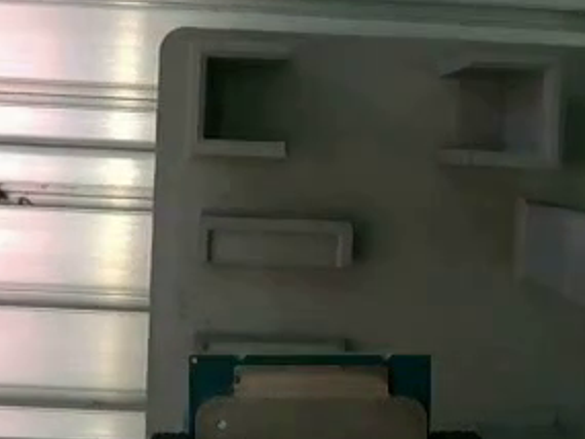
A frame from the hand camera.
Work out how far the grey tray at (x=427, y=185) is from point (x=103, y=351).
About 5.6 inches.
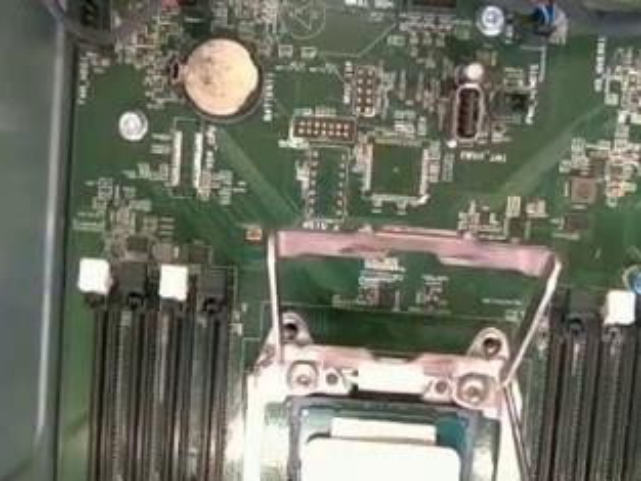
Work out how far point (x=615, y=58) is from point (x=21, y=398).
About 7.2 inches.
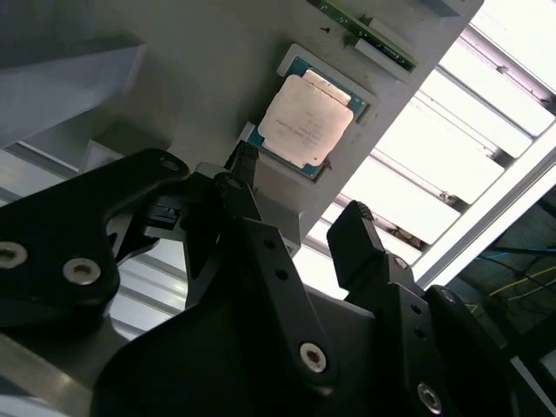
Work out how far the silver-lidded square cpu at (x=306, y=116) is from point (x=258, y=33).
About 2.0 inches.
